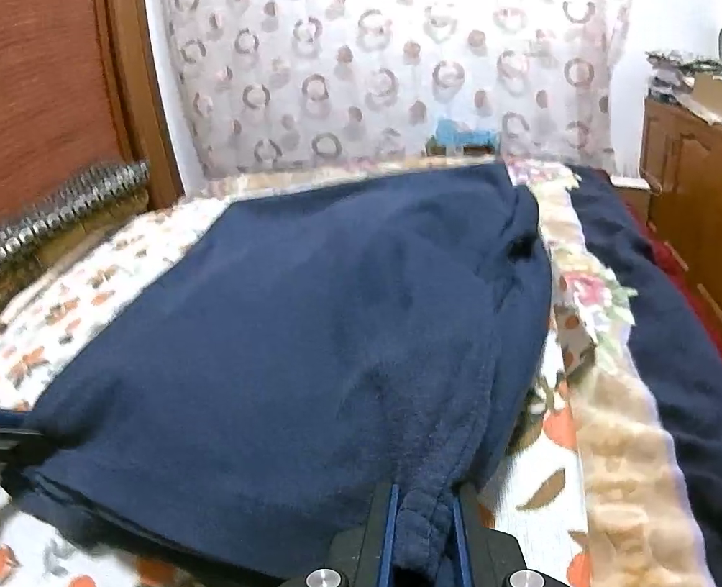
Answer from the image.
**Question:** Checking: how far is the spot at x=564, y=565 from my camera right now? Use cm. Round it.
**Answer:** It's roughly 12 centimeters from the lens.

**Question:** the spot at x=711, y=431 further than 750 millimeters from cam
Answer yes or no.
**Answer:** no

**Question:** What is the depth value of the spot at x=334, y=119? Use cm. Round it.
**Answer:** Around 210 centimeters.

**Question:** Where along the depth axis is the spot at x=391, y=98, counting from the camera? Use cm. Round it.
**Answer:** Close to 200 centimeters.

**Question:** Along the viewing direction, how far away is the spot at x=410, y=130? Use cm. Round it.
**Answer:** About 206 centimeters from the camera.

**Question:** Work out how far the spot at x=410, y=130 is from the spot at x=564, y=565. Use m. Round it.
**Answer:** Roughly 2.14 meters in a straight line.

